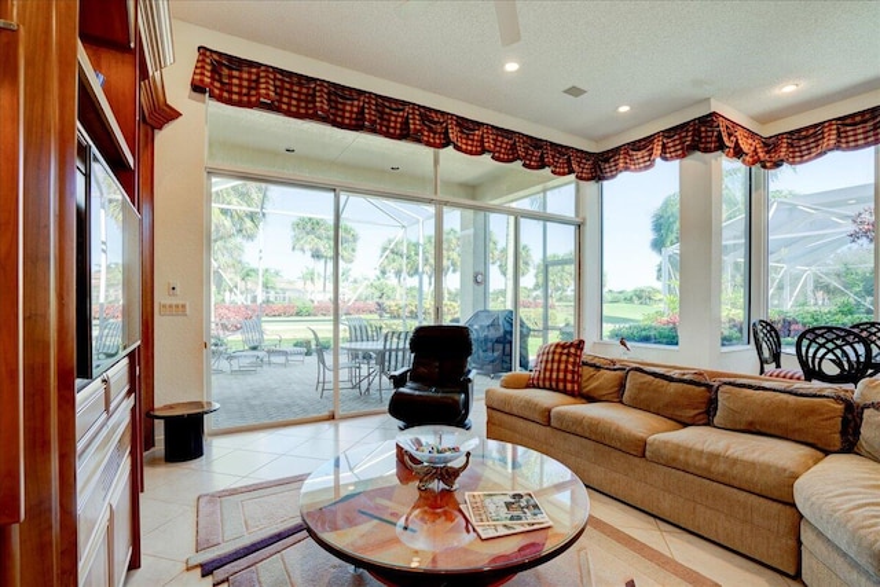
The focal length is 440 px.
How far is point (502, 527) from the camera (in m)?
1.519
